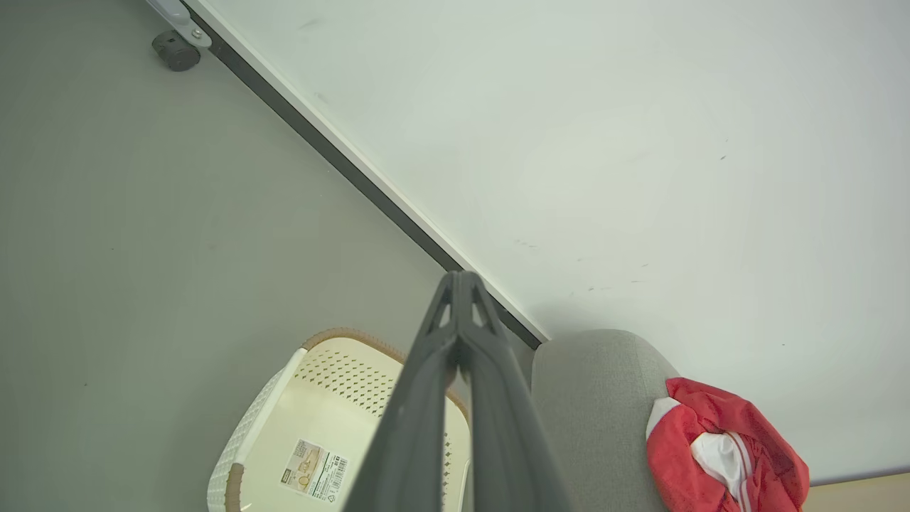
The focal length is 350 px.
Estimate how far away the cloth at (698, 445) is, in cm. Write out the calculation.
Actual size ≈ 20.2 cm
Endpoints: (647, 445), (789, 445)
Apparent size = 789 - 647 = 142 px
Distance = focal length · actual size / apparent size = 350 · 20.2 / 142 = 49.8 cm
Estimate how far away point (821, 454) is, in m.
1.051
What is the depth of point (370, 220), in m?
0.730
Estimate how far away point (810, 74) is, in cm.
46.9
